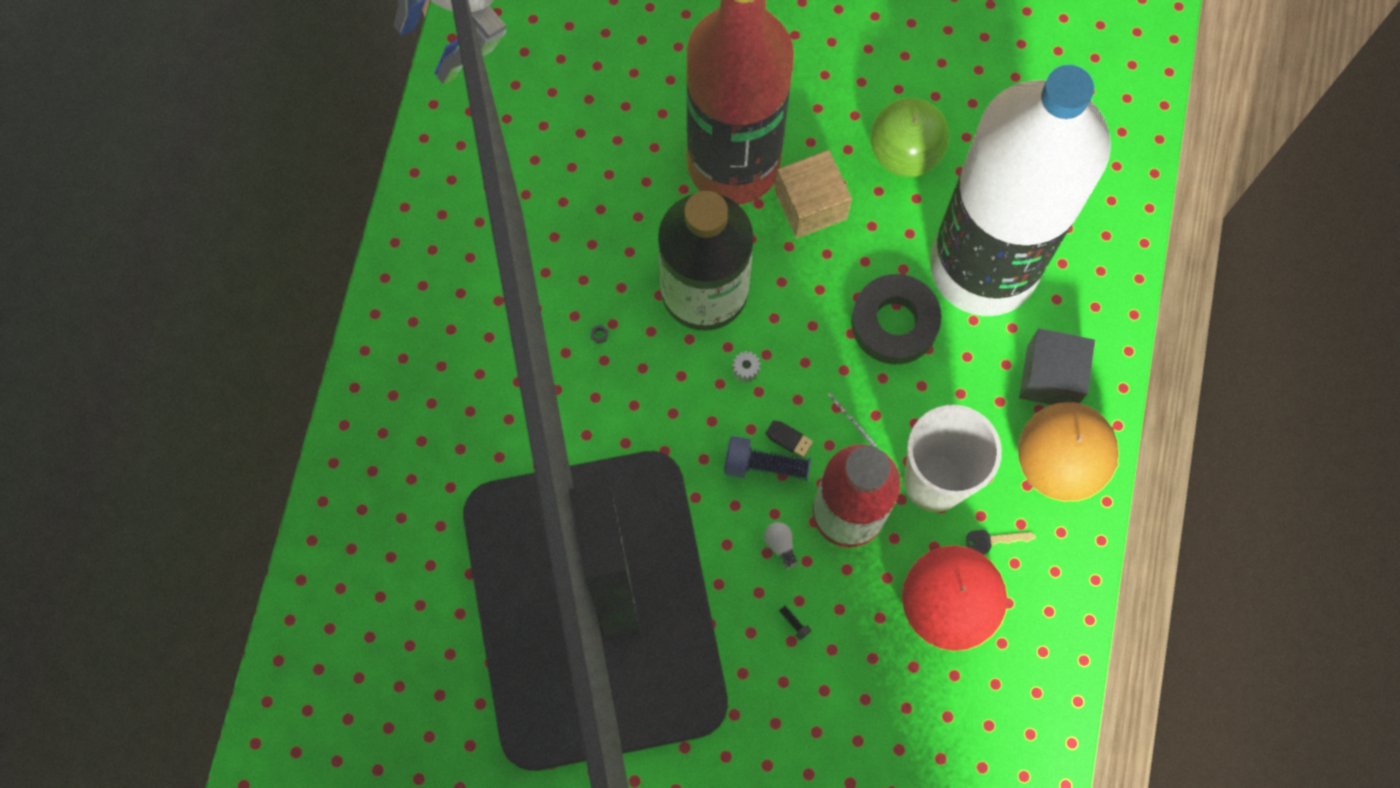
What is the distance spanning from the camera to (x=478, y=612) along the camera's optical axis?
1.242 m

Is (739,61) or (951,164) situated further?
(951,164)

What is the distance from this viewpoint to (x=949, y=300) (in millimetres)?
1319

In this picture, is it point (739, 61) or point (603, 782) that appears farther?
point (739, 61)

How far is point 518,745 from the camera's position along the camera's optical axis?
1213 mm

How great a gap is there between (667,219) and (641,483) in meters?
0.205

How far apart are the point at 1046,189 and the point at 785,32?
0.220m

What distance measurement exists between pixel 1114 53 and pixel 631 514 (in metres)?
0.557

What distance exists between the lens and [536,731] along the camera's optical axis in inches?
47.88

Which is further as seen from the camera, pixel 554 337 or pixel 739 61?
pixel 554 337

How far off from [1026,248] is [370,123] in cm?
96.2

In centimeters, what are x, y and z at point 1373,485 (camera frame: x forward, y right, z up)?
(139.1, 56.3, -7.6)

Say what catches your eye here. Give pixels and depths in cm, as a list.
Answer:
- gear [748, 362]: 129.4 cm
- monitor [515, 563]: 125.0 cm

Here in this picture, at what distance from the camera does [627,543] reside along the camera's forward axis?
1.255 metres

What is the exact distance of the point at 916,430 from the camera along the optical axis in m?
1.185

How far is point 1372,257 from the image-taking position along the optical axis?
4.953ft

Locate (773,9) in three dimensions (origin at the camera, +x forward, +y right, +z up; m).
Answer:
(1.391, 0.061, 0.321)

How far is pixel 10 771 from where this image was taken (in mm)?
1278
